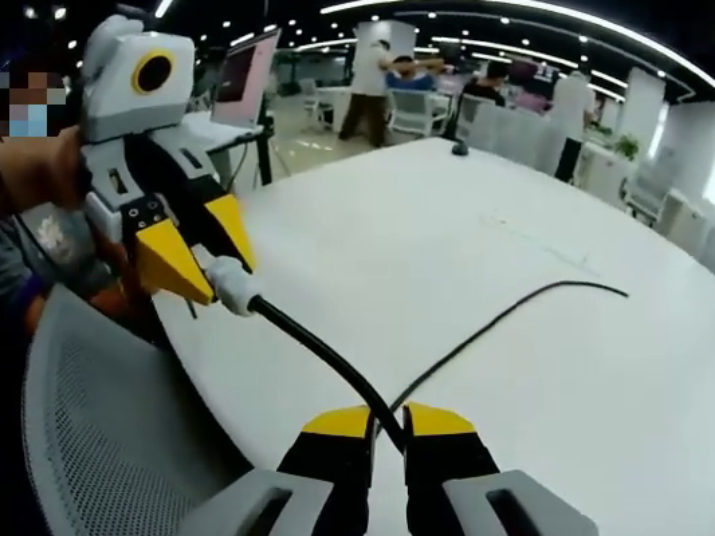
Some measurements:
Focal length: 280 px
Q1. Judging by depth only, is the spot at pixel <181, 291> nearer to the viewer than the spot at pixel <230, 118>? Return a boolean.
A1. True

Q2. Judging by depth only, is the spot at pixel <451, 142> nearer to the viewer than the spot at pixel <452, 89>? Return a boolean.
A2. True

Q3. Judging by depth only, is the spot at pixel <494, 224> nearer to the viewer than the spot at pixel <377, 164>? Return a boolean.
A3. True

Q4. More than 300 inches between the camera and the spot at pixel <387, 129>? Return a boolean.
A4. False

